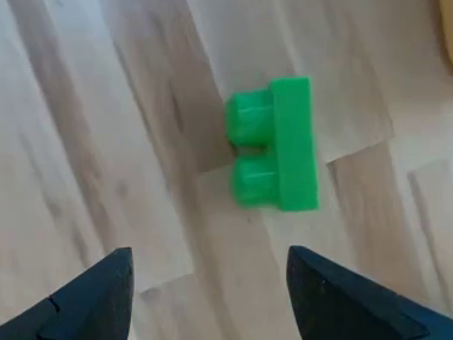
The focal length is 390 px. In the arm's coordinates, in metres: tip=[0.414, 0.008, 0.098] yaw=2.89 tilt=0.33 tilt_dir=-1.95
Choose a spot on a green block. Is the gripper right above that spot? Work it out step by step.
Green block: pixel (275, 144)
Spot straight below the gripper: (187, 225)
Gap right in the picture ≈ 0.040 m
Gap up in the picture ≈ 0.041 m
Picture right, in the arm's axes = (cos(yaw), sin(yaw)) = (cos(2.89), sin(2.89)) = (-0.969, 0.249)
Picture up, in the arm's axes = (-sin(yaw), cos(yaw)) = (-0.249, -0.969)
Move = gap right × picture right + gap up × picture up = 0.040 × (-0.969, 0.249) + 0.041 × (-0.249, -0.969) = (-0.049, -0.030) m
Goal = tip + move = (0.414, 0.008) + (-0.049, -0.030) = (0.365, -0.022) m
Length of the move = √((-0.049)² + (-0.030)²) = 0.057 m
Lined up (within 0.02 m)? 0.057 ≥ 0.02, so no
